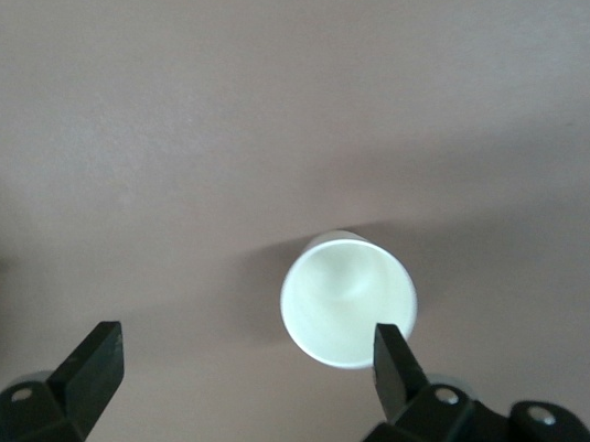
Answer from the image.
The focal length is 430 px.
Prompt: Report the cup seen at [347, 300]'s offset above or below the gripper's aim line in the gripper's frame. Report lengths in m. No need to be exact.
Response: Down: 0.04 meters

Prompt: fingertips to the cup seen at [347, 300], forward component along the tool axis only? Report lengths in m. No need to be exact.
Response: 0.16 meters

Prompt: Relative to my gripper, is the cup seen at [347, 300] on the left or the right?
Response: Right

